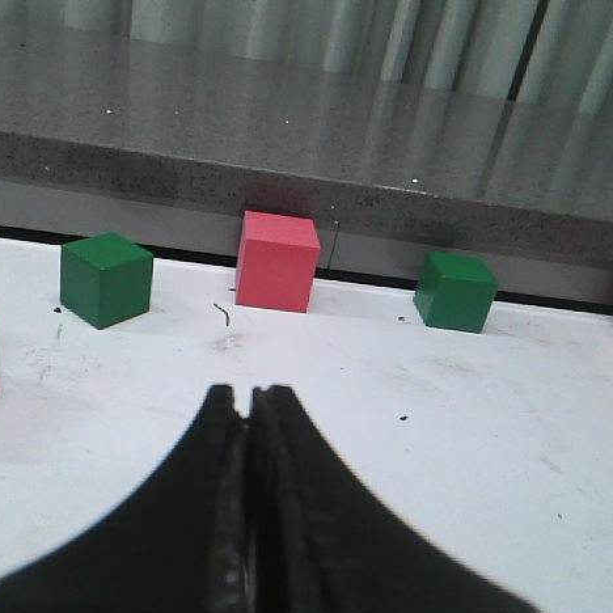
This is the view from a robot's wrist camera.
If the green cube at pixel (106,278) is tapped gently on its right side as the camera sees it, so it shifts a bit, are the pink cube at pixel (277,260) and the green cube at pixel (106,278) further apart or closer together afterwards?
Further apart

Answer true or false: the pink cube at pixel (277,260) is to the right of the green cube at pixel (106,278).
True

